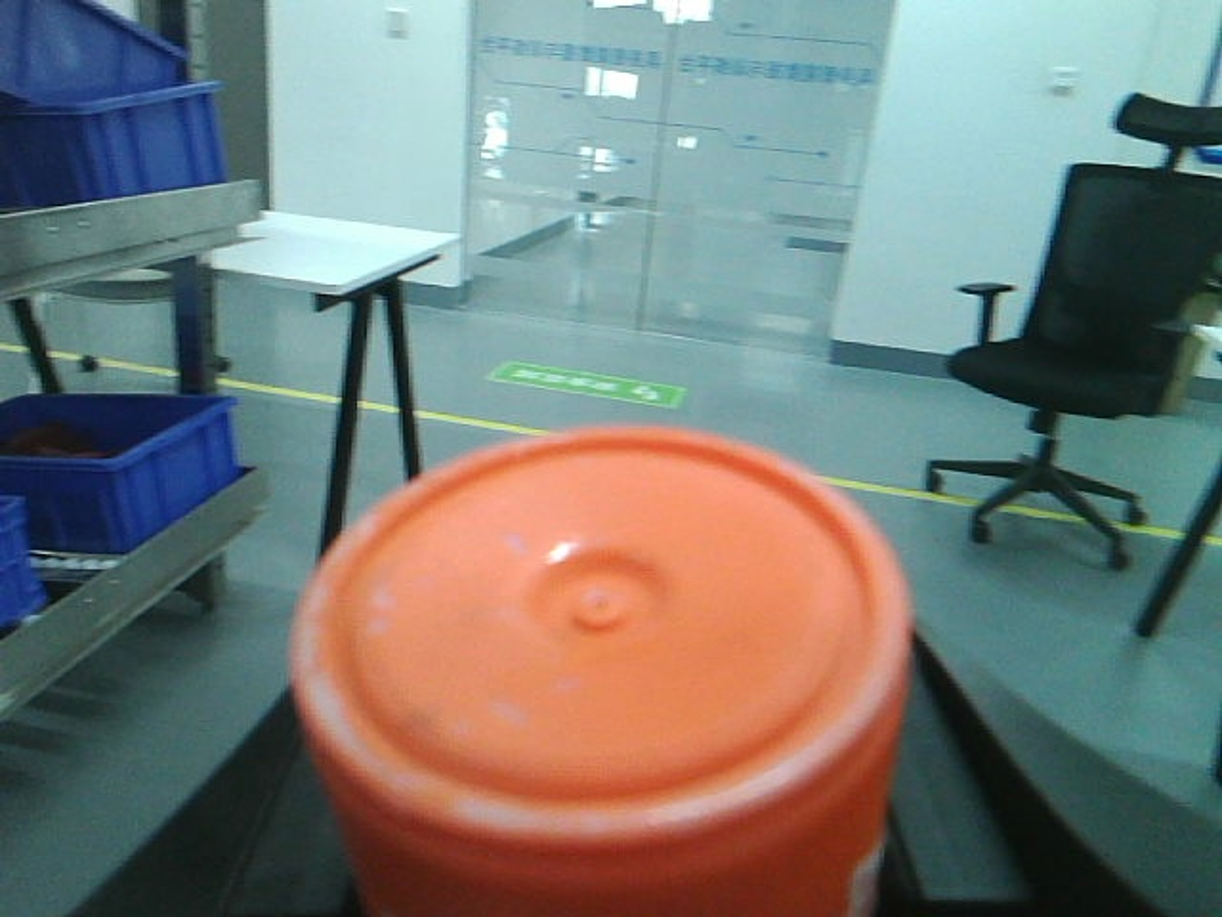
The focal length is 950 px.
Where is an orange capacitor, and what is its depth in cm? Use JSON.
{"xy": [600, 660], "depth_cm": 7.5}
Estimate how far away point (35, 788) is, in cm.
151.8
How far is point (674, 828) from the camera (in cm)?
6.4
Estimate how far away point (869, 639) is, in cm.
7.5
